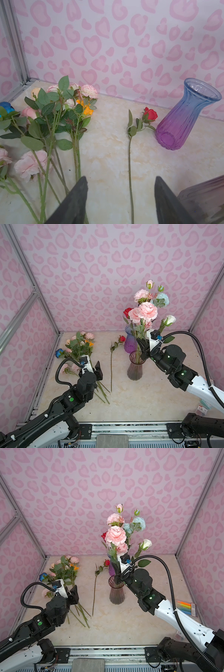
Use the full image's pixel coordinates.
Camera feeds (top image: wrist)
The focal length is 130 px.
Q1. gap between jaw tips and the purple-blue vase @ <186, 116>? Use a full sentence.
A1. The purple-blue vase @ <186, 116> lies roughly 0.340 m from the fingertips.

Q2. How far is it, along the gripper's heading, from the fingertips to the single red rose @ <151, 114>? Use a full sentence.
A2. In the pointing direction, the distance still to close between the jaws and the single red rose @ <151, 114> is 0.384 m.

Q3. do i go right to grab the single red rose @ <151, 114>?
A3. Yes.

